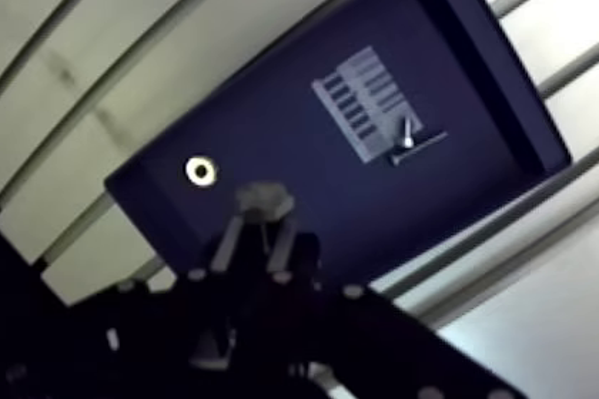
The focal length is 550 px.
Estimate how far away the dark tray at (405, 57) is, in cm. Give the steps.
Real size ≈ 12.8 cm
Opposite edges: (269, 52), (401, 262)
Size in pixels = √((401 - 269)² + (262 - 52)²) = 248 px
Depth = focal length · real size / size in pixels = 550 · 12.8 / 248 = 28.4 cm
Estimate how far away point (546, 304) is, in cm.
31.3
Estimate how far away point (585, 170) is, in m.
0.29
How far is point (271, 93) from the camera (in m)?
0.27
